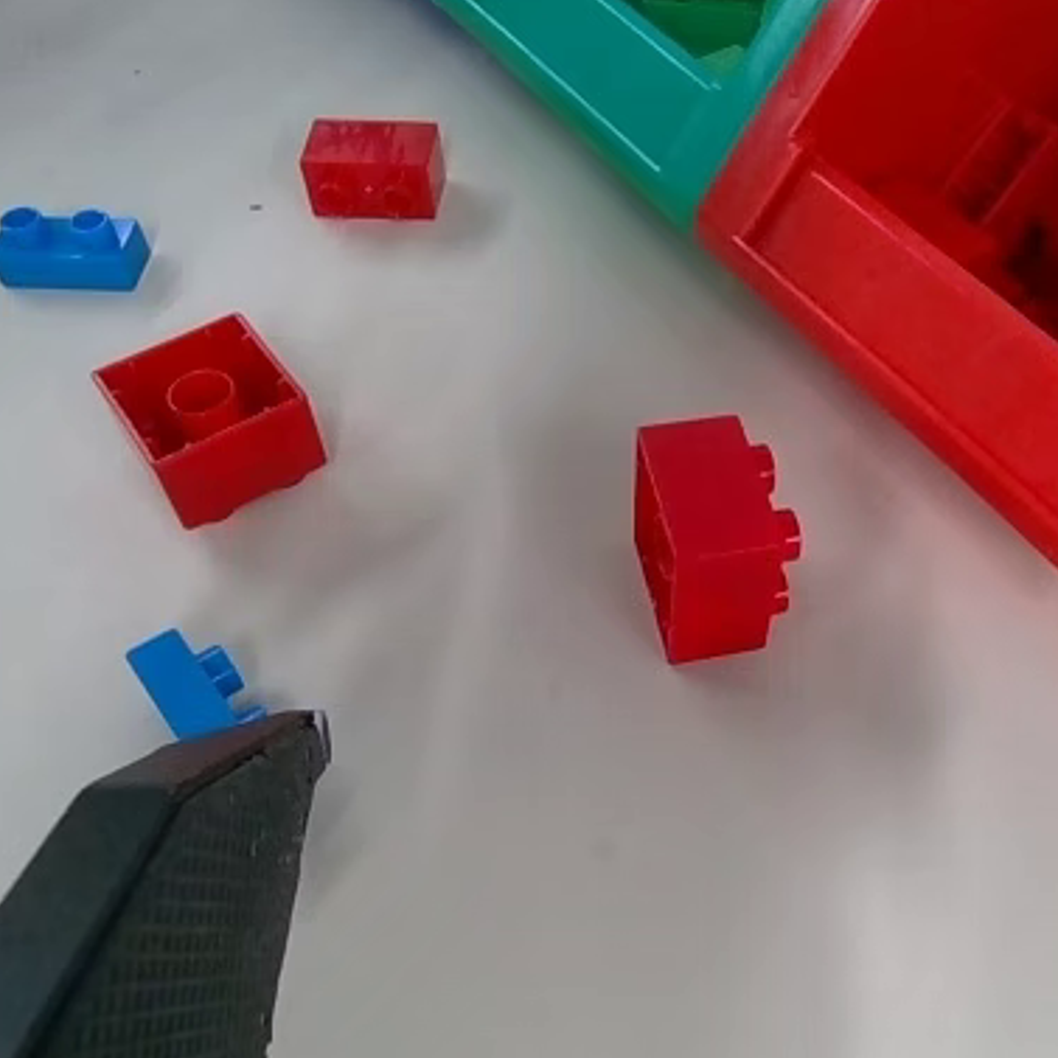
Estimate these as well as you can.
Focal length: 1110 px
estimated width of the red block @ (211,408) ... 32 millimeters.
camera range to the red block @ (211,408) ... 225 millimeters.
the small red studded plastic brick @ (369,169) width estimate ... 23 millimeters.
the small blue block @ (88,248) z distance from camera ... 254 millimeters.
